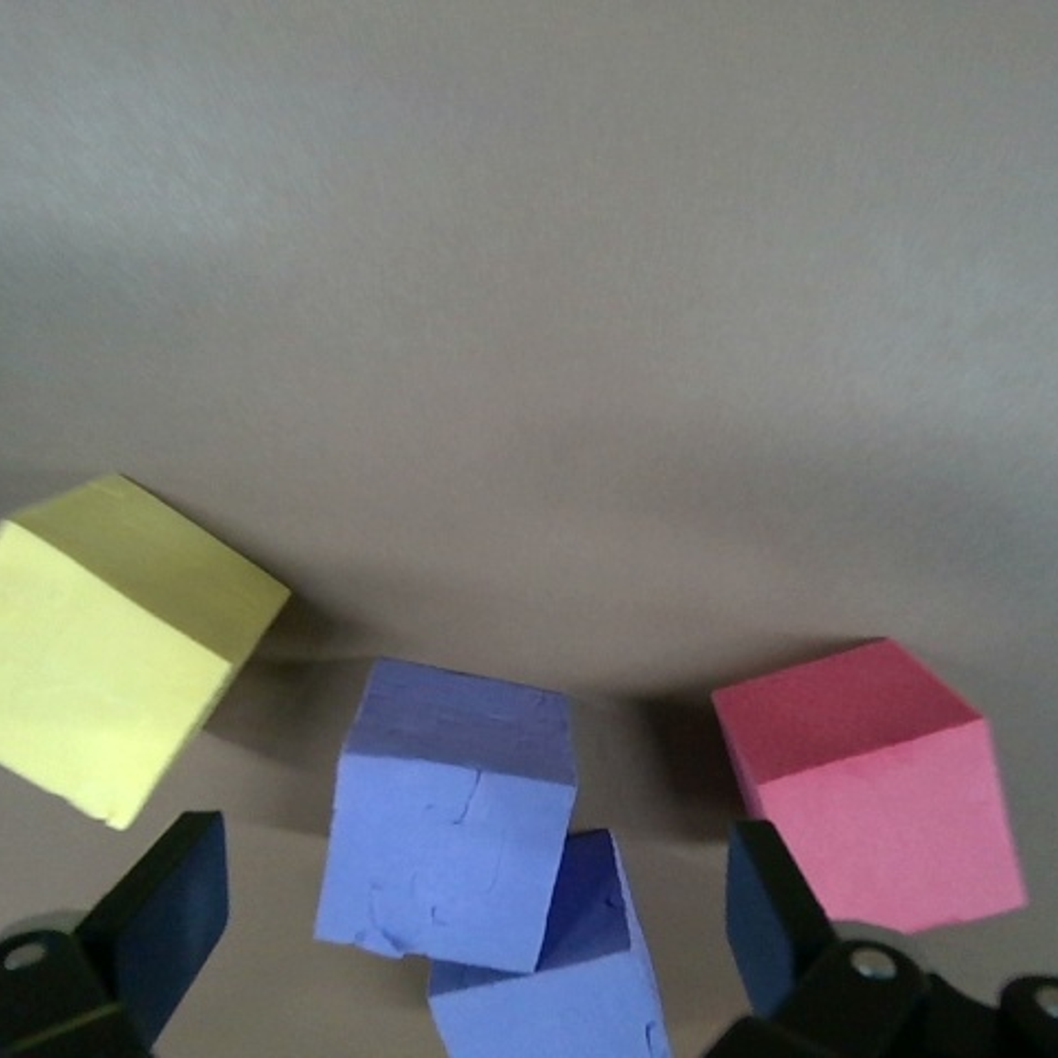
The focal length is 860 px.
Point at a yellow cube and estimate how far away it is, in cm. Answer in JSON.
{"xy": [89, 646], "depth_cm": 21.0}
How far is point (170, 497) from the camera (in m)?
0.261
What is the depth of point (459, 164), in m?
0.237
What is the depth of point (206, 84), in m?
0.231
